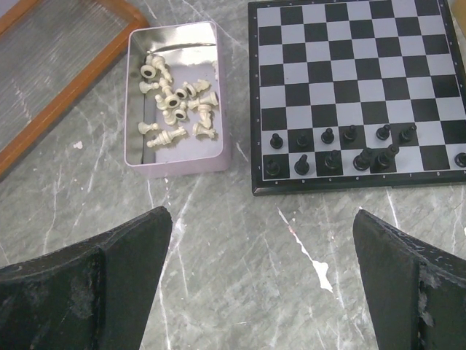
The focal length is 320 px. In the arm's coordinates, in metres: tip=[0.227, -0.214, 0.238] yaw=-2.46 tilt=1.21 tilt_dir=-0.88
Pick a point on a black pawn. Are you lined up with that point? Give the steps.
Black pawn: pixel (301, 167)
Spot straight below the gripper: (275, 254)
Offset right in the picture ≈ 0.030 m
Offset up in the picture ≈ 0.097 m
Picture right, in the arm's axes = (cos(yaw), sin(yaw)) = (cos(-2.46), sin(-2.46)) = (-0.777, -0.630)
Picture up, in the arm's axes = (-sin(yaw), cos(yaw)) = (0.630, -0.777)
Move = offset right * picture right + offset up * picture up = 0.030 * (-0.777, -0.630) + 0.097 * (0.630, -0.777) = (0.038, -0.094) m
Target = tip + move = (0.227, -0.214) + (0.038, -0.094) = (0.265, -0.308) m
Distance to move = sqrt(0.038^2 + (-0.094)^2) = 0.101 m
Lined up (within 0.02 m)? 0.101 >= 0.02, so no
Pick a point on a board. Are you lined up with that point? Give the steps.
Board: pixel (357, 65)
Spot straight below the gripper: (275, 254)
Offset right in the picture ≈ 0.107 m
Offset up in the picture ≈ 0.241 m
Picture right, in the arm's axes = (cos(yaw), sin(yaw)) = (cos(-2.46), sin(-2.46)) = (-0.777, -0.630)
Picture up, in the arm's axes = (-sin(yaw), cos(yaw)) = (0.630, -0.777)
Move = offset right * picture right + offset up * picture up = 0.107 * (-0.777, -0.630) + 0.241 * (0.630, -0.777) = (0.069, -0.255) m
Target = tip + move = (0.227, -0.214) + (0.069, -0.255) = (0.296, -0.469) m
Distance to move = sqrt(0.069^2 + (-0.255)^2) = 0.264 m
Lined up (within 0.02 m)? 0.264 >= 0.02, so no
